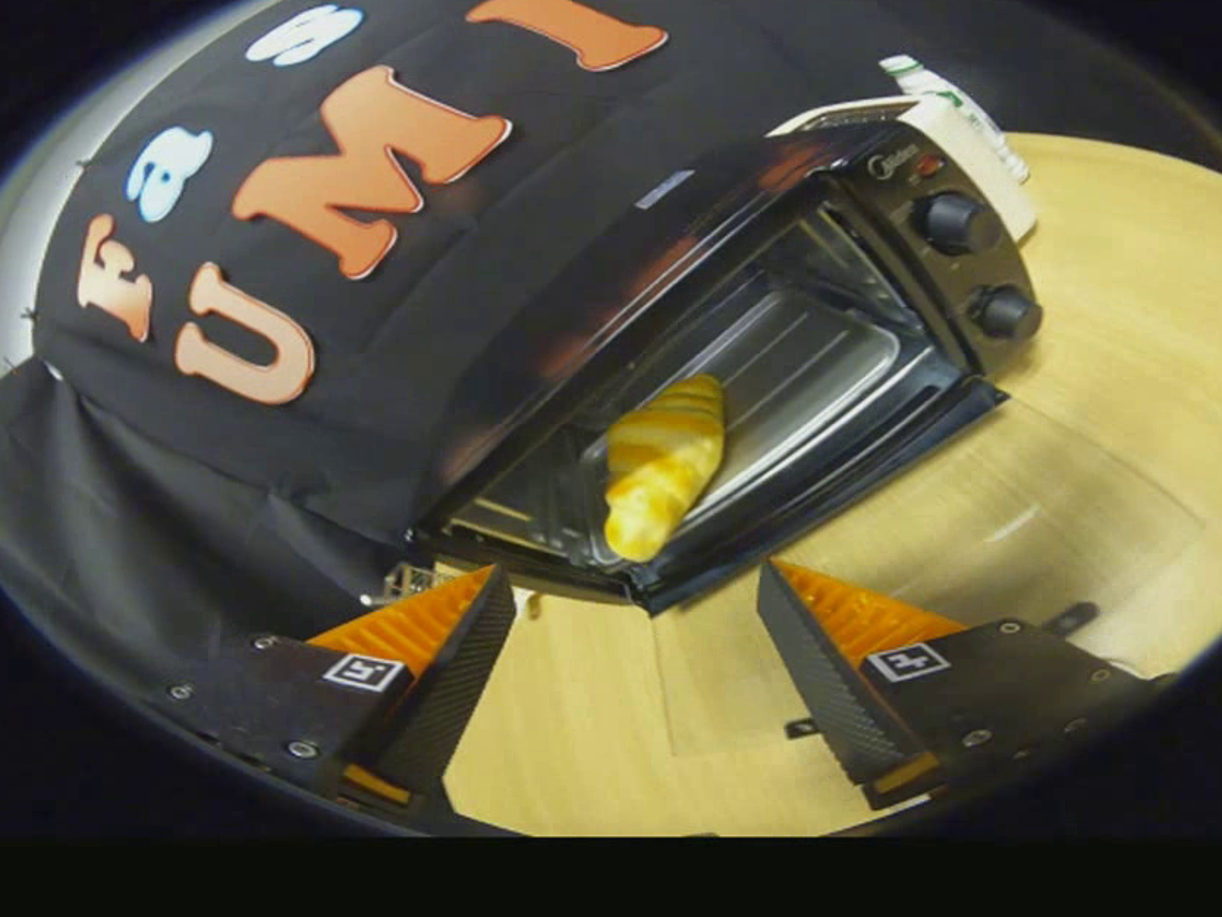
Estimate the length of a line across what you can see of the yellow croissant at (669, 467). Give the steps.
True size ~ 6.6 cm
Edges: (608, 466), (718, 469)
Size in pixels = sqrt((718 - 608)**2 + (469 - 466)**2) = 110 px
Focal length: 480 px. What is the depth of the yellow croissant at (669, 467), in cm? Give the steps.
Depth = focal length * true size / size in pixels = 480 * 6.6 / 110 = 28.8 cm
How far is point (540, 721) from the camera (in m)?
0.354
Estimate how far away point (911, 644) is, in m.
0.080
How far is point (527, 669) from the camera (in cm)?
41.8
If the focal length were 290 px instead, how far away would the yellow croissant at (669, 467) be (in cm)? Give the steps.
Depth = focal length * true size / size in pixels = 290 * 6.6 / 110 = 17.4 cm
